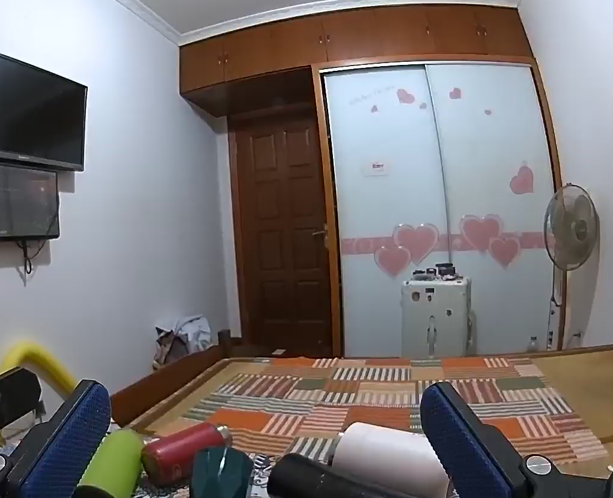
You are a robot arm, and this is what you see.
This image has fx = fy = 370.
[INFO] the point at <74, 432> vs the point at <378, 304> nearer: The point at <74, 432>.
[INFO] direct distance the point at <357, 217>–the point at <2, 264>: 1.9 m.
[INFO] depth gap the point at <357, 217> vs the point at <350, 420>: 1.4 m.
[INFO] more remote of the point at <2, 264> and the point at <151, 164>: The point at <151, 164>.
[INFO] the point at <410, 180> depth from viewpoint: 2.2 m.
